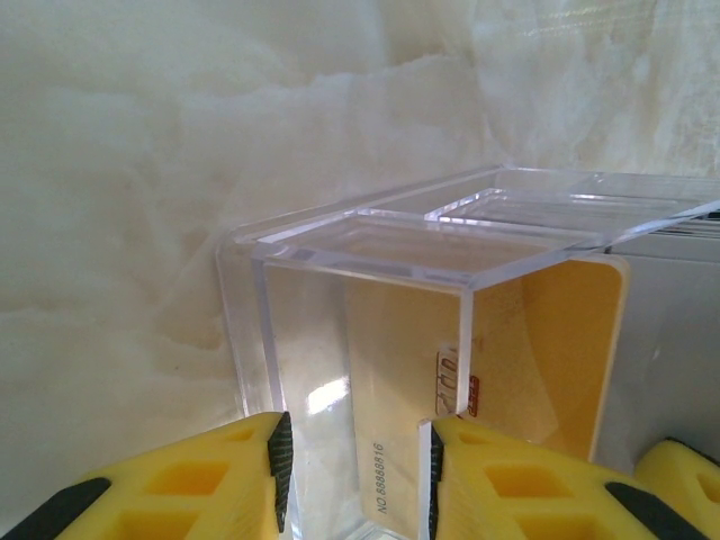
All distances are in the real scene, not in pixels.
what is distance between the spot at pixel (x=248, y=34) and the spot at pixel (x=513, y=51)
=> 8.6 cm
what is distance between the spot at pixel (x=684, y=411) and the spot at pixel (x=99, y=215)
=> 11.8 cm
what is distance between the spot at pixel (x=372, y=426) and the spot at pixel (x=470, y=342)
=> 4.2 cm
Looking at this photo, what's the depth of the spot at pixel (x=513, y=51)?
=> 12.9 cm
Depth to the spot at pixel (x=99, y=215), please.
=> 7.2 cm
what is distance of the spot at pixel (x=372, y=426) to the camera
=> 11.8 cm
